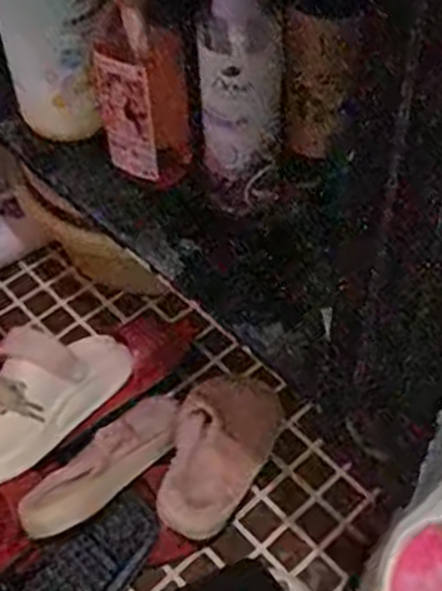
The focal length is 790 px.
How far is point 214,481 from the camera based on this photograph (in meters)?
0.82

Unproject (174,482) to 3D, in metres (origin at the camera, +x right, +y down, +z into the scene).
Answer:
(-0.048, 0.191, 0.812)

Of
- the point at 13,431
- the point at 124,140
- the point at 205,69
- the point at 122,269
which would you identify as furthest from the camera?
the point at 122,269

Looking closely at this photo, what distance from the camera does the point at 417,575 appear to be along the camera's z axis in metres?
0.42

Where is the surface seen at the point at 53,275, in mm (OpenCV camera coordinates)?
(-229, -27, 1079)

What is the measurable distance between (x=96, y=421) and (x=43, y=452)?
79 mm

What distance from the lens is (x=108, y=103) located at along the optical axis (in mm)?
634

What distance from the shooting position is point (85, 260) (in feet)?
3.49

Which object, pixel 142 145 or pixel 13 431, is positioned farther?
pixel 13 431

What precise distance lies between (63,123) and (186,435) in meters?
0.35

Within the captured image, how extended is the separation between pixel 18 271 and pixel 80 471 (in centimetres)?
37.4

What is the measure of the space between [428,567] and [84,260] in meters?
0.74

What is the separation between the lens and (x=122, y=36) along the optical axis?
63.3cm

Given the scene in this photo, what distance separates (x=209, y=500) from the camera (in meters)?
0.81

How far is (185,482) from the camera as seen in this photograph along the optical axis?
816 millimetres

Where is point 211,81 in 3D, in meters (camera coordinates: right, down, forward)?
(-0.007, -0.162, 0.595)

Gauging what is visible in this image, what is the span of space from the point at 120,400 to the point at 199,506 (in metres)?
0.17

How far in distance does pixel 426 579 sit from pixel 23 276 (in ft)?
2.58

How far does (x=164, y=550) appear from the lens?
0.78 metres

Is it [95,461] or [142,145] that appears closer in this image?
[142,145]

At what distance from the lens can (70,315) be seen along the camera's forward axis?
1086mm

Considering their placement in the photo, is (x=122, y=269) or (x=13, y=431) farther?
(x=122, y=269)

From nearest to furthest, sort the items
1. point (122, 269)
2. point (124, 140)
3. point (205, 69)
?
point (205, 69) → point (124, 140) → point (122, 269)
